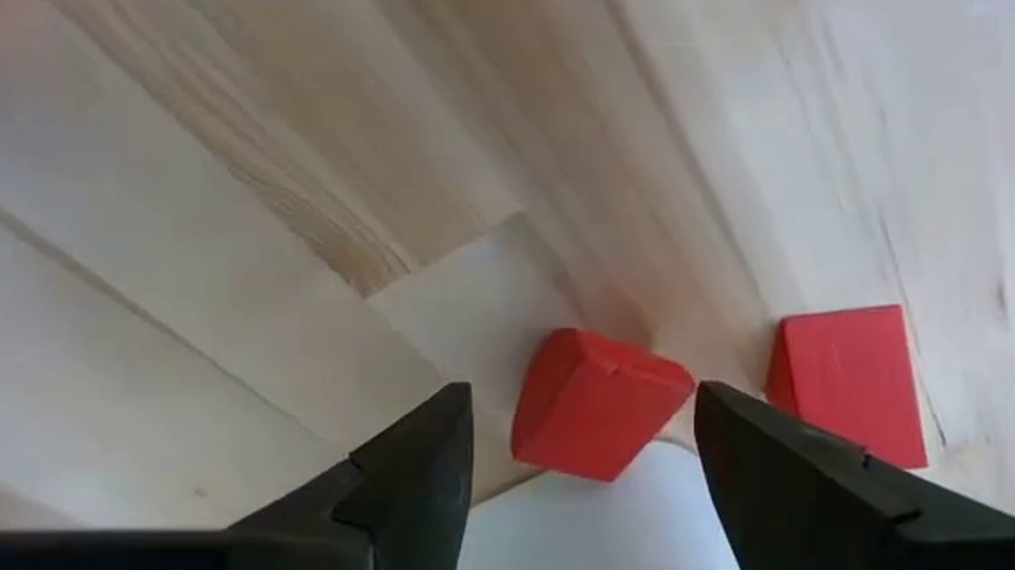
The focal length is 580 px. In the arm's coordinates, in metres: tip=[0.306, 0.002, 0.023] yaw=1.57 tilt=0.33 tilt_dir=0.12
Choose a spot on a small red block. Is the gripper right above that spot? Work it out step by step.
Small red block: at (607, 389)
Where the gripper would land: (590, 362)
Gap right in the picture ≈ 0.004 m
Gap up in the picture ≈ -0.007 m
Picture right, in the arm's axes = (cos(yaw), sin(yaw)) = (cos(1.57), sin(1.57)) = (0.001, 1.000)
Picture up, in the arm's axes = (-sin(yaw), cos(yaw)) = (-1.000, 0.001)
Move = gap right * picture right + gap up * picture up = 0.004 * (0.001, 1.000) + (-0.007) * (-1.000, 0.001) = (0.007, 0.004) m
Goal = tip + move = (0.306, 0.002) + (0.007, 0.004) = (0.313, 0.006) m
Distance to move = sqrt(0.007^2 + 0.004^2) = 0.008 m
Lined up (within 0.02 m)? 0.008 < 0.02, so yes
